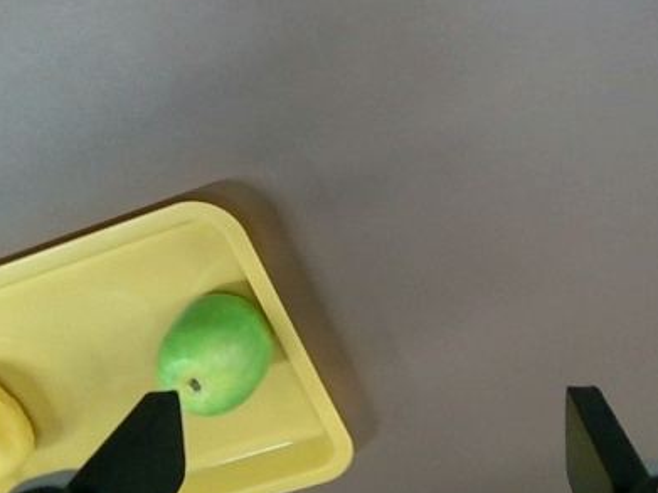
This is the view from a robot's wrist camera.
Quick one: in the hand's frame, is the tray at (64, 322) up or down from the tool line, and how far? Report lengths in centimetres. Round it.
The up/down move of the end effector in its own frame that lines it up with the tray at (64, 322) is 10cm down.
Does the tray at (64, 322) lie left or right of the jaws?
From what I can see, left.
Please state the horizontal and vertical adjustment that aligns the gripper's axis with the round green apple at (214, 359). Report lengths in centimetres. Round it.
It's 13cm left and 10cm down in the gripper's frame.
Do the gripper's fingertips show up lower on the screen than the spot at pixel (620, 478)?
No.
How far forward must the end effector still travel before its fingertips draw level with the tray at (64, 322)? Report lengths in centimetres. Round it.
Still 34cm.
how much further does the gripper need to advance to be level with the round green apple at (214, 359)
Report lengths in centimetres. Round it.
I'd say 27cm.
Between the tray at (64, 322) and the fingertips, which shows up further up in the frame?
In the frame, the tray at (64, 322) appears further up.
